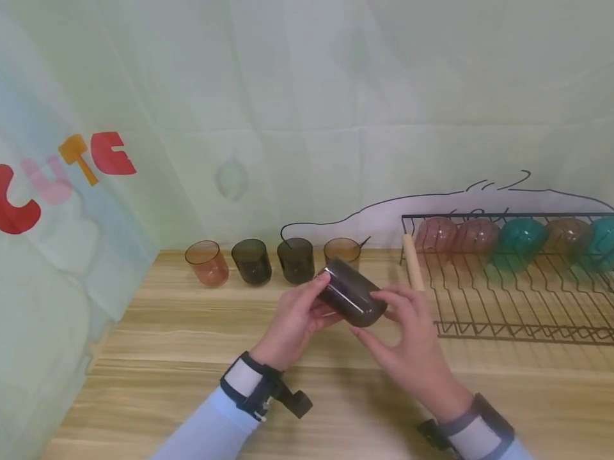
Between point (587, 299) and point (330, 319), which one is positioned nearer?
point (330, 319)

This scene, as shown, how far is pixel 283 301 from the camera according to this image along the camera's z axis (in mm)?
443

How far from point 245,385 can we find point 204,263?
1.062ft

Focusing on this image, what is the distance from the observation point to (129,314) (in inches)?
25.06

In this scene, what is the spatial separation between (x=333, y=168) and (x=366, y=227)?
0.18 m

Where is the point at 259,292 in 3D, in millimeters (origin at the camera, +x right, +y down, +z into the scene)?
(-103, 150, 671)

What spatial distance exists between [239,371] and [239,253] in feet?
0.95

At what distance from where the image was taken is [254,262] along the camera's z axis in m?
0.66

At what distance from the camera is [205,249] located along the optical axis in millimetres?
634

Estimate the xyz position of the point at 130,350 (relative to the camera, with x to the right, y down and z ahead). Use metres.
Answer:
(-0.337, 0.256, 0.583)

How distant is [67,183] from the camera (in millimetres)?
499

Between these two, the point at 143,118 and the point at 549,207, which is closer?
the point at 143,118

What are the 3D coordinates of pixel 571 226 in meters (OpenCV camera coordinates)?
(0.498, -0.007, 0.609)

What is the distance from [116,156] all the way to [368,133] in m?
0.47

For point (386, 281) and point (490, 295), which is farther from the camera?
point (386, 281)

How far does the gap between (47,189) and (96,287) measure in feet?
0.70

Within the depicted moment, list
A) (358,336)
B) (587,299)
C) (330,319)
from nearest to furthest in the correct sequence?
(358,336) → (330,319) → (587,299)

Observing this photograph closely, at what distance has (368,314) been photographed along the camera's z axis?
17.13 inches

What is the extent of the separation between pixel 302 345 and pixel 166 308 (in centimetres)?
36.3

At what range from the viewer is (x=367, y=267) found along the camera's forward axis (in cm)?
71.6

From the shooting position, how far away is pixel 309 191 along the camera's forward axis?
0.62 meters

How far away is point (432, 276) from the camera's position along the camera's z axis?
62.7 cm

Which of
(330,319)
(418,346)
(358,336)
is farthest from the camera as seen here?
(330,319)
